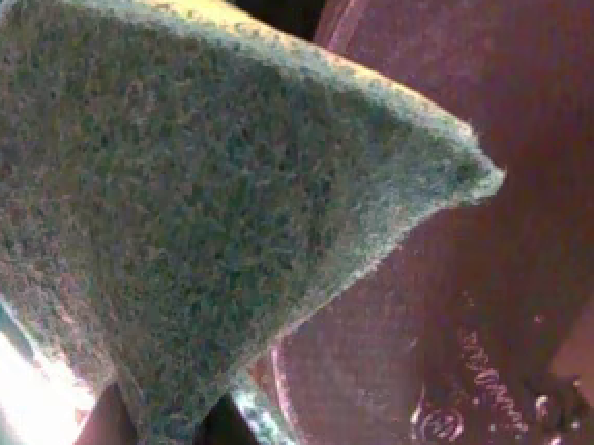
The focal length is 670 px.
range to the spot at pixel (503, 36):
177 mm
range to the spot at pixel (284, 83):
82 mm
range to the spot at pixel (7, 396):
178 mm
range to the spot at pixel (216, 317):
87 mm
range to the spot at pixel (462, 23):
172 mm
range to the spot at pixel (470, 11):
171 mm
